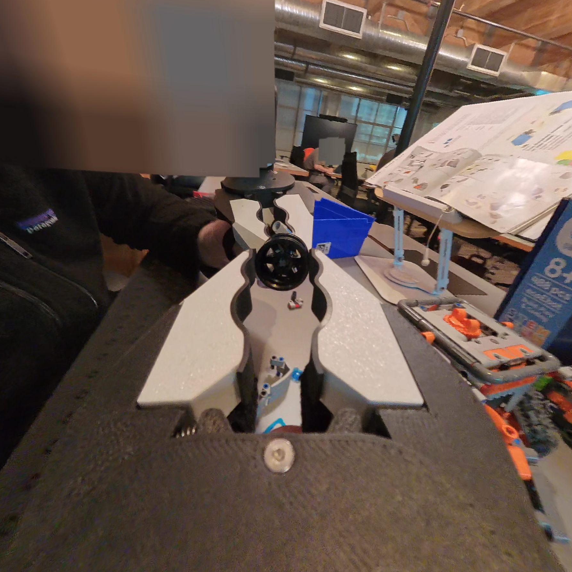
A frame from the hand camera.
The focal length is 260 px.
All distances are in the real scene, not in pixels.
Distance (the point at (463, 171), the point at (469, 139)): 13 cm
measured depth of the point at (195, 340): 8 cm
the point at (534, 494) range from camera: 14 cm
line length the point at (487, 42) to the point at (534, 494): 713 cm
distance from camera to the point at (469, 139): 51 cm
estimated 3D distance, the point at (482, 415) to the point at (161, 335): 9 cm
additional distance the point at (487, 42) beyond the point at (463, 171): 405 cm
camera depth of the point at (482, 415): 6 cm
